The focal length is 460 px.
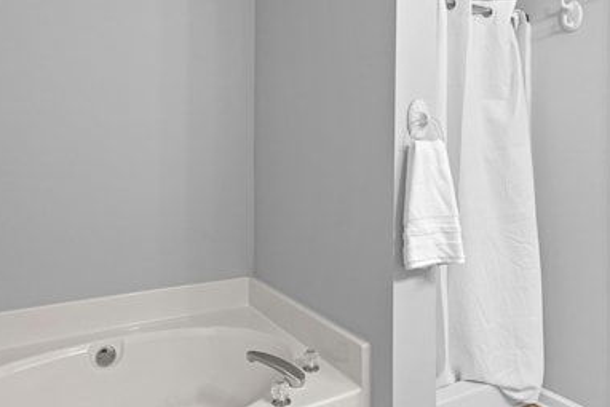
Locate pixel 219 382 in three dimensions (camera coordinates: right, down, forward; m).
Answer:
(-0.33, 0.68, 1.87)

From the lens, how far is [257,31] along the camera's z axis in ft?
6.71

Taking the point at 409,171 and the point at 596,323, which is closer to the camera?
the point at 409,171

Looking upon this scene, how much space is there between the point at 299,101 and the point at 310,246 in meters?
0.55

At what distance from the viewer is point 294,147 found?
71.4 inches

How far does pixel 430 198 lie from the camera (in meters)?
1.34

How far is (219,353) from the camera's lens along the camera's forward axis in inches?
73.1

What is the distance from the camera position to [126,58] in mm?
1800

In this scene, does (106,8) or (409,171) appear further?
(106,8)

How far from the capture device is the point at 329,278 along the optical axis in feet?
5.47

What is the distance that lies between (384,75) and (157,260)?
124cm

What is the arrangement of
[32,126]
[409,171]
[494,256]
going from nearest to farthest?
[409,171], [32,126], [494,256]

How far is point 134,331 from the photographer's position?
1.91 m

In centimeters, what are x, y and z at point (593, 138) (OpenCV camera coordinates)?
(113, -26, 183)

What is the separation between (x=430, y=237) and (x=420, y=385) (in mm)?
462

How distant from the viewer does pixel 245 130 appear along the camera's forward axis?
2.12m

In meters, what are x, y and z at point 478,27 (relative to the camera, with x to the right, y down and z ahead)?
(0.72, -0.74, 1.87)

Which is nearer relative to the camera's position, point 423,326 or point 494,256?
point 423,326

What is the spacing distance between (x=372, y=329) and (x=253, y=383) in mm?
578

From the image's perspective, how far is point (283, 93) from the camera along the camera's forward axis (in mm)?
1862

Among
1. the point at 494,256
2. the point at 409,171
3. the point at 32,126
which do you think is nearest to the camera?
the point at 409,171

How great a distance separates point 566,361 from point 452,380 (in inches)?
19.1

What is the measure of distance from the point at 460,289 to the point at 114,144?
153 centimetres
